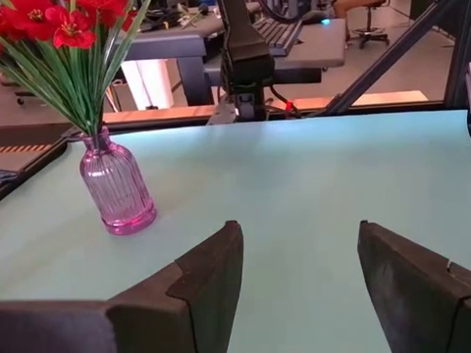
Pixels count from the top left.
the pink ribbed vase long side - 11.1 centimetres
